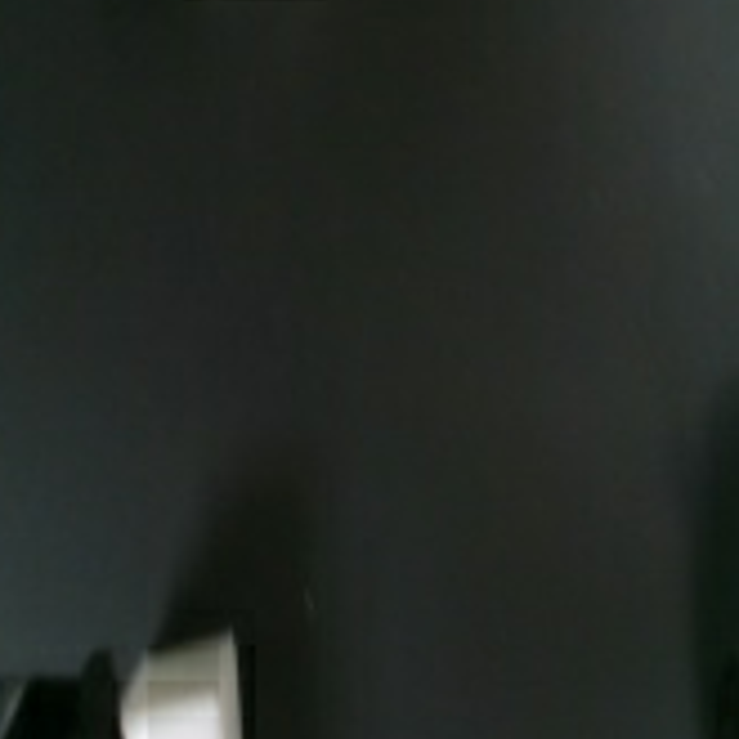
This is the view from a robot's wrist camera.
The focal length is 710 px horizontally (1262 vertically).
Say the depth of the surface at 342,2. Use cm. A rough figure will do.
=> 18 centimetres
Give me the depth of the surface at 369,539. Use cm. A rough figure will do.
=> 18 centimetres
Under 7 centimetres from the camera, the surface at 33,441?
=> no
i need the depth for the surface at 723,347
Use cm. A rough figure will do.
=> 18 centimetres
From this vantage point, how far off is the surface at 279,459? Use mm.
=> 174 millimetres
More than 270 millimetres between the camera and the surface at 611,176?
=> no
